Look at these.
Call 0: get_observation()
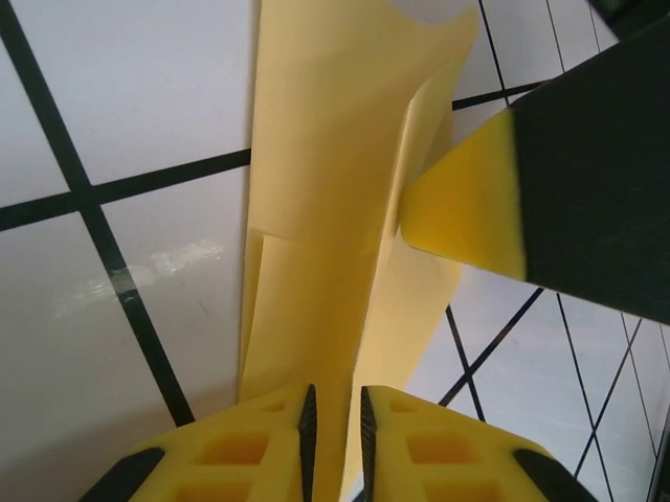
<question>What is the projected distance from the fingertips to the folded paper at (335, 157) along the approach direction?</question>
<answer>55 millimeters.</answer>
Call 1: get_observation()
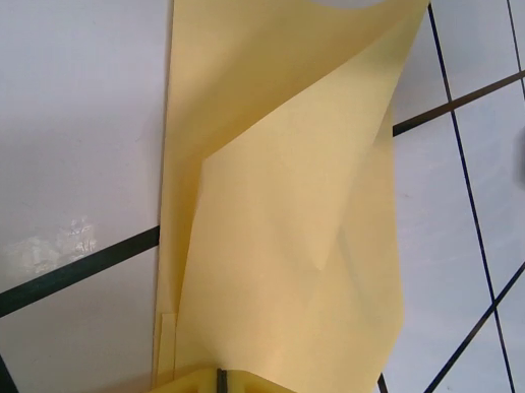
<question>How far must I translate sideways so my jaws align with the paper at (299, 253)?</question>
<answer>Right 22 millimeters.</answer>
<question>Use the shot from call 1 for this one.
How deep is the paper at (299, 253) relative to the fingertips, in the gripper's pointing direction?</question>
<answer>31 millimeters.</answer>
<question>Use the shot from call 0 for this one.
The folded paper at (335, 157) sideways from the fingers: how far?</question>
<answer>Left 1 millimeter.</answer>
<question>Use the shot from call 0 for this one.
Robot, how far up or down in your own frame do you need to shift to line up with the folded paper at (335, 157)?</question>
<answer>Up 43 millimeters.</answer>
